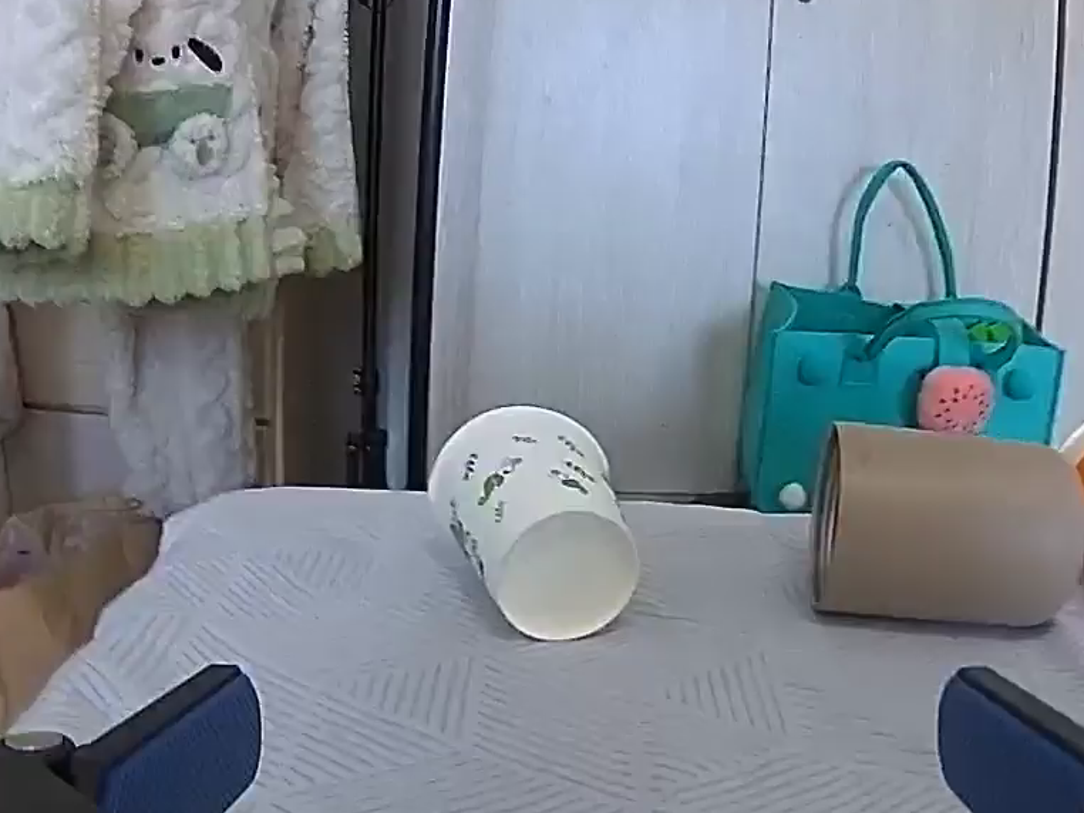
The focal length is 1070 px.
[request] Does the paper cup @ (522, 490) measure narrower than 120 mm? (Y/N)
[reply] Y
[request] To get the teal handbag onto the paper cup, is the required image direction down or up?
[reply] down
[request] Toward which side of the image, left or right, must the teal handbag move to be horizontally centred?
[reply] left
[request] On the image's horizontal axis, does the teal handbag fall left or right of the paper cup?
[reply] right
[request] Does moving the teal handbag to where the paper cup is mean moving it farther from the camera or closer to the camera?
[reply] closer
